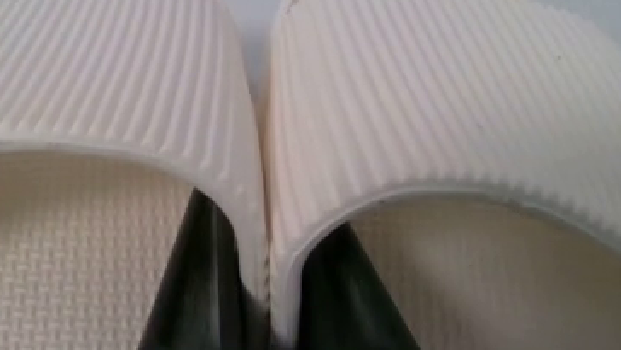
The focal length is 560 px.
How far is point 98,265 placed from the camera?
0.13 m

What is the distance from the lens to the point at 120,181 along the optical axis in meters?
0.14

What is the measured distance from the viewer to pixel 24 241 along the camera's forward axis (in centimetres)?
12.9

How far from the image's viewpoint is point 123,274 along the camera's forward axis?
128 mm
